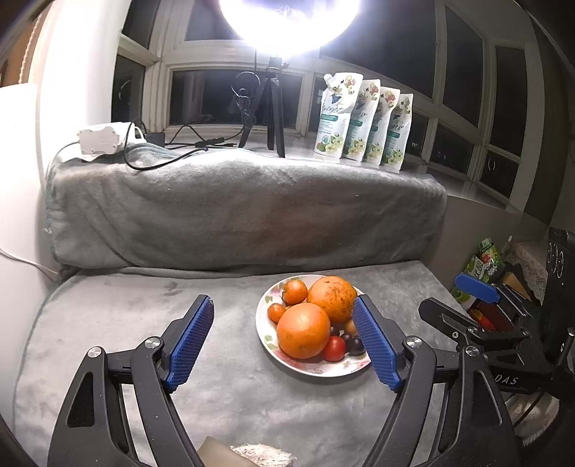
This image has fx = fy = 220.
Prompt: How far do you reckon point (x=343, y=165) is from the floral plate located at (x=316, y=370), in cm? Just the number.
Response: 32.0

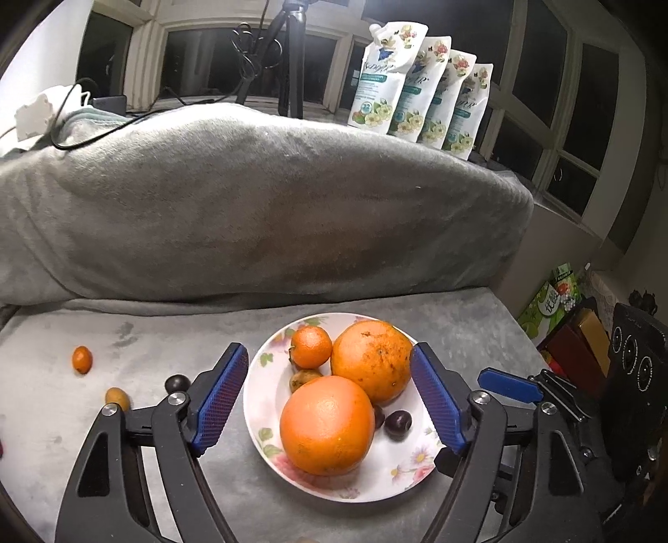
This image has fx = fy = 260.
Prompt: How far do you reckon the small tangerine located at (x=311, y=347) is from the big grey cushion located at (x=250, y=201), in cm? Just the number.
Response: 12.9

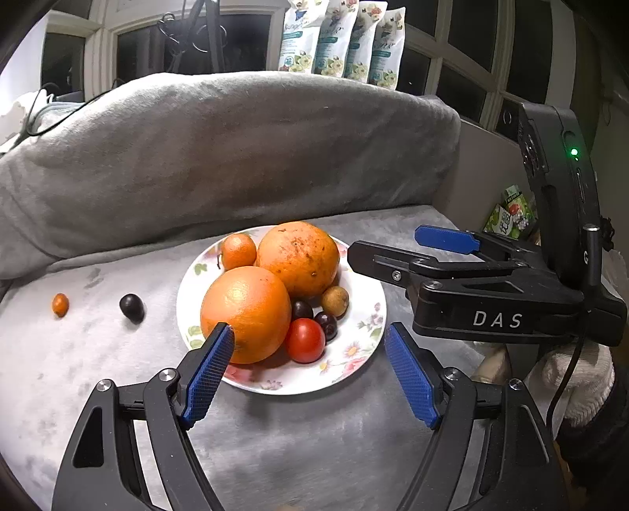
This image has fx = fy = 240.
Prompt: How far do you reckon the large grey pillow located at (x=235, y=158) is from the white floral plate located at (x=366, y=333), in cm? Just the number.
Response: 21.6

